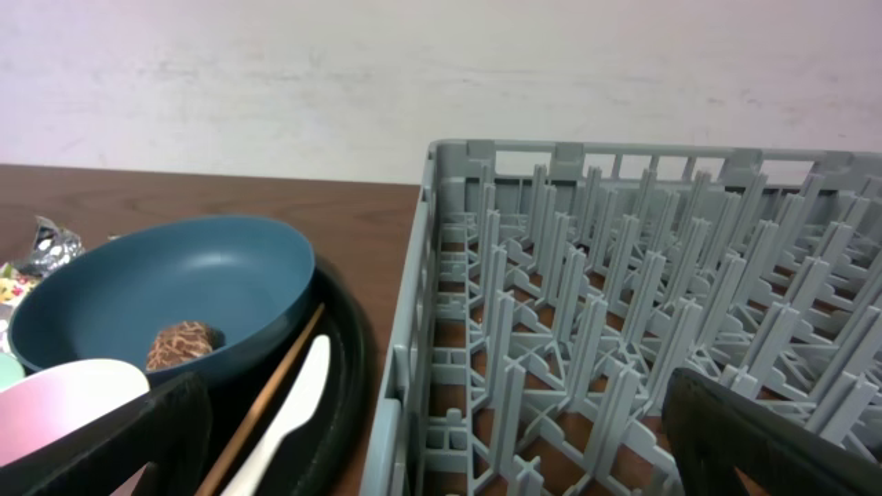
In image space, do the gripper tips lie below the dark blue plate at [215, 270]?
Yes.

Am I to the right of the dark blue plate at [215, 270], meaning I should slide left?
Yes.

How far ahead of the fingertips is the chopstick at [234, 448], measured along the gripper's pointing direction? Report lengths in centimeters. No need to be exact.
About 12 cm.

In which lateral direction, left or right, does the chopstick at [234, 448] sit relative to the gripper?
Left.

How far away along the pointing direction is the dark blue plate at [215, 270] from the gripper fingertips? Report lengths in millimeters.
About 291 mm.

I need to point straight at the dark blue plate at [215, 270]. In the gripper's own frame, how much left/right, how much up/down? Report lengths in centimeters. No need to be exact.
Left: 21 cm, then down: 12 cm.

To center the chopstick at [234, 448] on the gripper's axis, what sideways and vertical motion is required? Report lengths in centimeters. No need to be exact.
Left: 12 cm, then down: 15 cm.

